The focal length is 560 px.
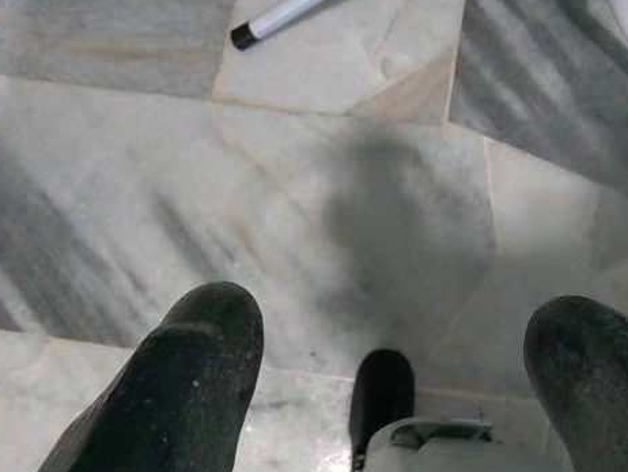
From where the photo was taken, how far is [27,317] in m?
0.67

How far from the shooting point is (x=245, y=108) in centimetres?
69.7

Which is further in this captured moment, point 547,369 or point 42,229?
point 42,229

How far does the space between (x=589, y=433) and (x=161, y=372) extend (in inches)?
2.40

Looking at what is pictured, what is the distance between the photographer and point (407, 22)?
2.305 feet

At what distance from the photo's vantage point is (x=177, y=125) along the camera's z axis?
27.63 inches

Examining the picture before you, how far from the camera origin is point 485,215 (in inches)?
25.52

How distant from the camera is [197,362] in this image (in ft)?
0.23

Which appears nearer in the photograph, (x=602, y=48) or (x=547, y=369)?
(x=547, y=369)

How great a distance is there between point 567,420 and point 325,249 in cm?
57.2

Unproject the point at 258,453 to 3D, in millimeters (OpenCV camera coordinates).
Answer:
(-61, 243, 615)

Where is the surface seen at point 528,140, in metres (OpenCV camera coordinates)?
(0.259, -0.115, 0.663)

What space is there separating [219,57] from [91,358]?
1.285ft

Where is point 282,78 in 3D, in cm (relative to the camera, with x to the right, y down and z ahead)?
(-3.8, -19.3, 70.1)

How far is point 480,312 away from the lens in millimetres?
626

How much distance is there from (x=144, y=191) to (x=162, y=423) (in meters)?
0.66

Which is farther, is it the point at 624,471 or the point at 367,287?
the point at 367,287

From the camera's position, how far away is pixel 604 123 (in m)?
0.66

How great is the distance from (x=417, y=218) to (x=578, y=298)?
56.9 cm

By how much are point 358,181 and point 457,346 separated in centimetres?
22.5

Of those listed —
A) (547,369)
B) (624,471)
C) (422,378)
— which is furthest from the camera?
(422,378)

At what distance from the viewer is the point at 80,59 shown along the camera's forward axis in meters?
0.73

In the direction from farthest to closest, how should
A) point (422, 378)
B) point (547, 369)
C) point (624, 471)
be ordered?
point (422, 378), point (547, 369), point (624, 471)
